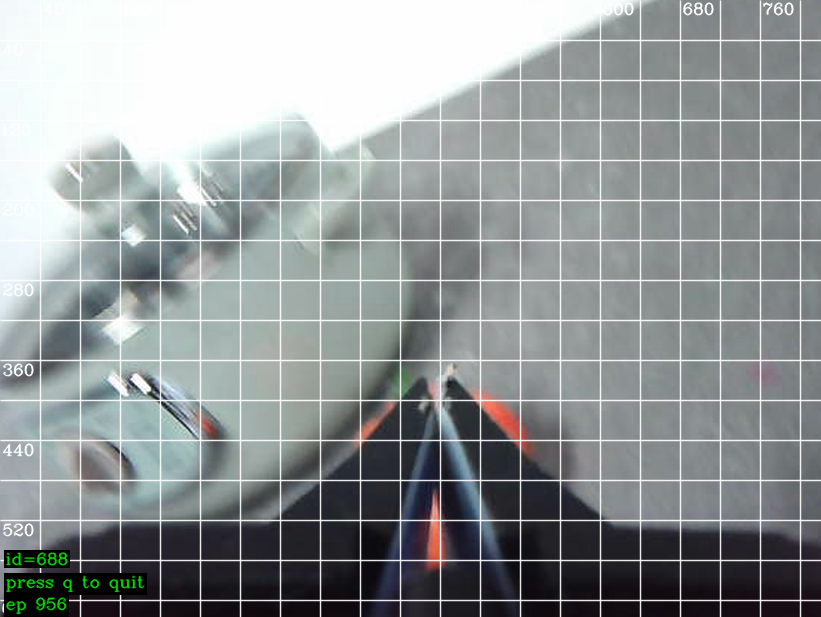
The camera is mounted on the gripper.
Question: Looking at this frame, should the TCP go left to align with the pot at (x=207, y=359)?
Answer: yes

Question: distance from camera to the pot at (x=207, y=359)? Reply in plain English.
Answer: Somewhere near 32.9 centimetres.

